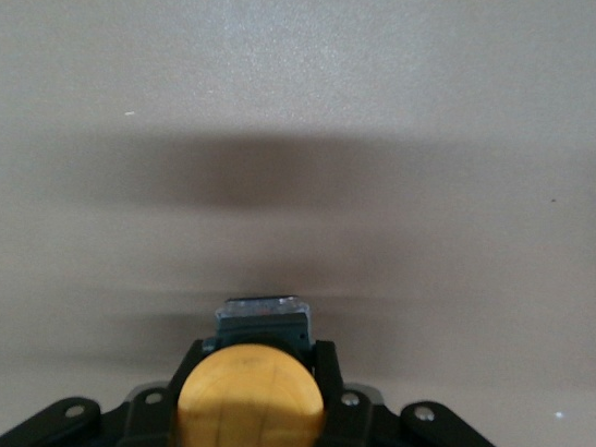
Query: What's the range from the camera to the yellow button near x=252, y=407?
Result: 10.4 centimeters
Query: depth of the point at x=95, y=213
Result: 17.2 centimeters
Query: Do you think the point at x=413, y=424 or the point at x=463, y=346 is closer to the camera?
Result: The point at x=413, y=424
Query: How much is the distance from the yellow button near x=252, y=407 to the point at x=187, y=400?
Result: 1.7 centimeters
